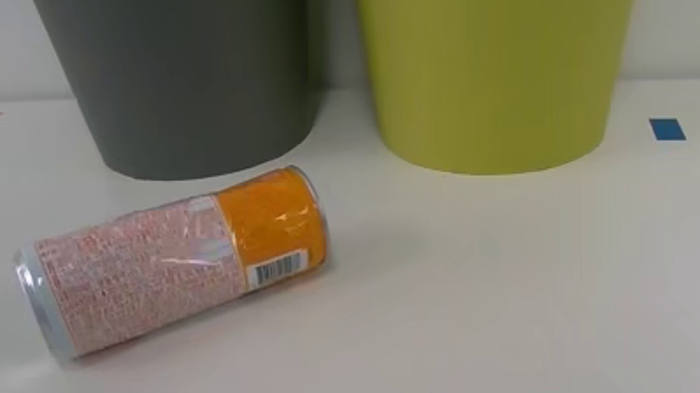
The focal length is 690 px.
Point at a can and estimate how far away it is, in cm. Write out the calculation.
Position in the image: (141, 272)
Edge pixels: (32, 307), (322, 211)
Size in the image = sqrt((322 - 32)^2 + (307 - 211)^2) = 305 px
Actual size ≈ 13.1 cm
Distance from the camera = focal length * actual size / size in the image = 690 * 13.1 / 305 = 29.6 cm
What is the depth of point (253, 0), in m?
0.411
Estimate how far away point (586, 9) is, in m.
0.377
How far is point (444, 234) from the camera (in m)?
0.378
